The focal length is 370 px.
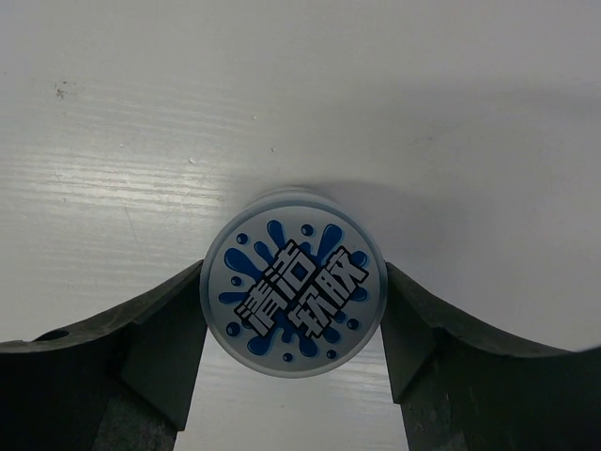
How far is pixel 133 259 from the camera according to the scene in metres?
0.185

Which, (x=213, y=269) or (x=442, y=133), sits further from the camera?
(x=442, y=133)

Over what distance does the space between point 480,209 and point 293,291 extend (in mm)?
130

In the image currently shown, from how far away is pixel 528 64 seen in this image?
0.184 m

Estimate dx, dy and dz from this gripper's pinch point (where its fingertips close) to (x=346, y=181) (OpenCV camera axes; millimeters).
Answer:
(25, -40, 37)

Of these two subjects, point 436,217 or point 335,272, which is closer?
point 335,272

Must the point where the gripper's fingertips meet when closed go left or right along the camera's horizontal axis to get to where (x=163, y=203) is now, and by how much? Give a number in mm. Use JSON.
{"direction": "left", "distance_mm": 66}

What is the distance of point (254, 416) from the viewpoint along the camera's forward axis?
0.062 metres

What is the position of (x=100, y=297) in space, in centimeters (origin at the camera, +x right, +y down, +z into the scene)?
(-10.7, 3.8, 18.7)

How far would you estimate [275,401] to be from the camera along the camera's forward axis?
85 mm

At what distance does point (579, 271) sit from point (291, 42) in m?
0.196

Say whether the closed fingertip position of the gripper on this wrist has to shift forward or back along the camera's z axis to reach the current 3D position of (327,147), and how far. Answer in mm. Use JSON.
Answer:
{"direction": "forward", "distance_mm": 34}

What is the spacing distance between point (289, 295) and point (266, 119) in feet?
0.329

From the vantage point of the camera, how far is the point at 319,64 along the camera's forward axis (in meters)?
0.177

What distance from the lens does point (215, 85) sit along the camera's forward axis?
175 mm

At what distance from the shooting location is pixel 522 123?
0.188 m

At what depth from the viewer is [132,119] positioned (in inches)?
6.90

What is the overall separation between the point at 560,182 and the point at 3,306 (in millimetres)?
295

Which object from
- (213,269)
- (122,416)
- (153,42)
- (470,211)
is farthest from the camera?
(470,211)

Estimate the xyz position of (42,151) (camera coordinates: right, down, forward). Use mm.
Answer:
(-127, -34, 174)

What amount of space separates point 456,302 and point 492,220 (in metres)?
0.048

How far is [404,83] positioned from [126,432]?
18.5 cm

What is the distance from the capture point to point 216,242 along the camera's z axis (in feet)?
0.387

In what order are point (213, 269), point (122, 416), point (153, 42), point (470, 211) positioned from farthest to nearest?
point (470, 211) > point (153, 42) > point (213, 269) > point (122, 416)

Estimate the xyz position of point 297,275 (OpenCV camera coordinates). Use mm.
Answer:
(-4, 17, 120)

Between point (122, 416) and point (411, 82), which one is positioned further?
point (411, 82)

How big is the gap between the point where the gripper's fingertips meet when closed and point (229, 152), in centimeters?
7.0
